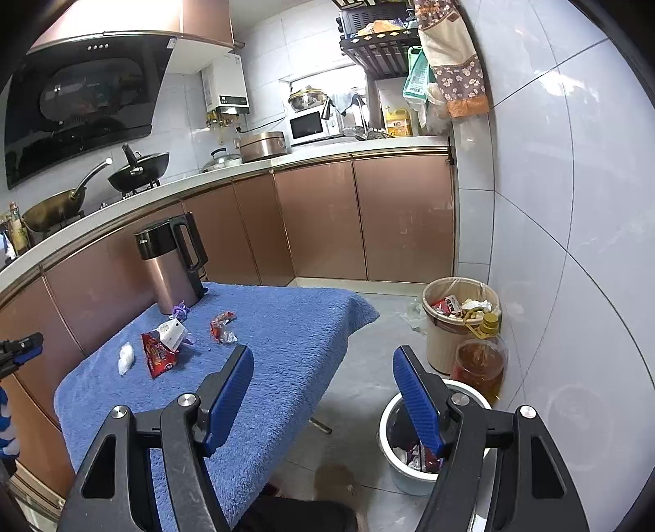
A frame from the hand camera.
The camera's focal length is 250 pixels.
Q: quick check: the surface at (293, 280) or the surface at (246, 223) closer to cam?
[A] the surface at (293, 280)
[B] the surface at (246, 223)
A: B
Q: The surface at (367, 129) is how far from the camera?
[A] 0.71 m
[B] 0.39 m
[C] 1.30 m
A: C
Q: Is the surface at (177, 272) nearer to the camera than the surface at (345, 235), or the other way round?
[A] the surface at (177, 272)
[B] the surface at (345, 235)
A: A
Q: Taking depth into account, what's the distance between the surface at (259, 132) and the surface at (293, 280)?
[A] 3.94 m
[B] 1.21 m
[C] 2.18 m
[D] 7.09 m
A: B
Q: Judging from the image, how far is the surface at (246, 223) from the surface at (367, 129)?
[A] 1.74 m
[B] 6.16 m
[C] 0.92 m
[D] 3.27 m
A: C
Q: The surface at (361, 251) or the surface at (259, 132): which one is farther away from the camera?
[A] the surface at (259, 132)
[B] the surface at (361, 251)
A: A
